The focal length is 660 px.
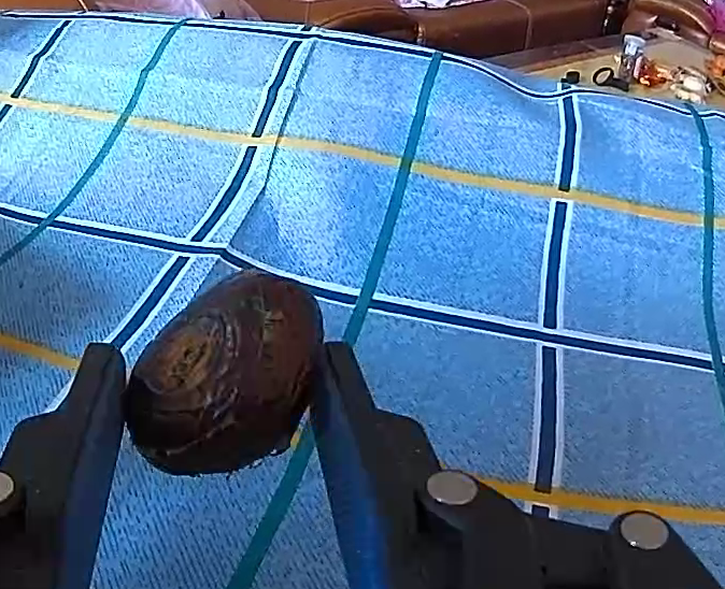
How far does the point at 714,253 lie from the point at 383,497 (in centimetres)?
26.4

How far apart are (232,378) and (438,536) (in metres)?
0.045

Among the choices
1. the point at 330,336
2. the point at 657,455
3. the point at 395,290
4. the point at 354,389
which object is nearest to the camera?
the point at 354,389

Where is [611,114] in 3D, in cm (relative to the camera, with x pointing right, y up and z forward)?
(13.4, 8.7, 32.1)

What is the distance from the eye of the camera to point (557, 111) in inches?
12.64

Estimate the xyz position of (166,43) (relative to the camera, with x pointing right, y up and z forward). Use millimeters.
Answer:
(-110, 144, 348)

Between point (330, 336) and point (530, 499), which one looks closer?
point (530, 499)

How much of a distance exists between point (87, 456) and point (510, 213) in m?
0.246

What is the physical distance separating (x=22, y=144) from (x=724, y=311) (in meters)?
0.368

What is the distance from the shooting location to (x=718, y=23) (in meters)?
2.603

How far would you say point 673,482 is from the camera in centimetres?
20.1

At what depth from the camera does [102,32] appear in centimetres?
35.5

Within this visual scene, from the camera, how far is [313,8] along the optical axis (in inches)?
70.71

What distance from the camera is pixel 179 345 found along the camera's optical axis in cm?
11.2

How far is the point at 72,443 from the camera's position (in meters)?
0.085

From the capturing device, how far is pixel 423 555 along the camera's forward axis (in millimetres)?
77

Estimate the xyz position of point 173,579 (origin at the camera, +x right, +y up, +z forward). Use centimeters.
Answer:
(-4.6, -7.8, 16.1)

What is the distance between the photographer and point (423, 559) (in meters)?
0.076

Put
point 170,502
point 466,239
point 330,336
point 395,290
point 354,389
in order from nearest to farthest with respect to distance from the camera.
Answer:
point 354,389, point 170,502, point 330,336, point 395,290, point 466,239

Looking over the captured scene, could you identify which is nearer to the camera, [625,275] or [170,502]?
[170,502]

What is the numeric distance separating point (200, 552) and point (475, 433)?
96 millimetres

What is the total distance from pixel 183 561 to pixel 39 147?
25.1cm
